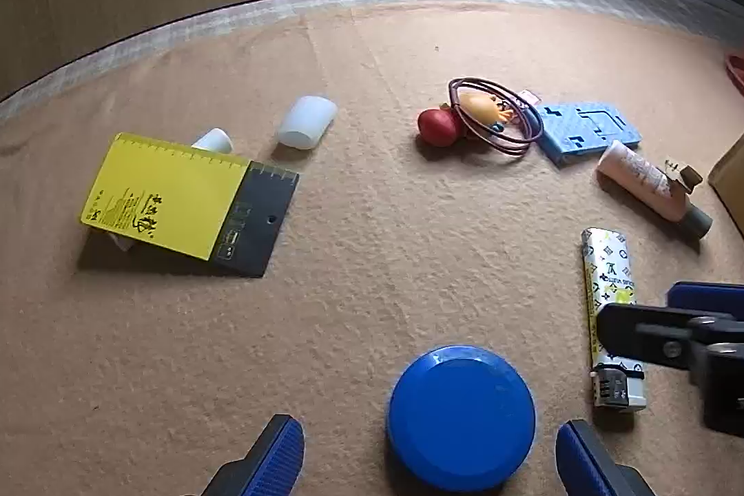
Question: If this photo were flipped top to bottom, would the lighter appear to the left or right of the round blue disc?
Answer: right

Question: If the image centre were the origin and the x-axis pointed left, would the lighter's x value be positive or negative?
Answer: negative

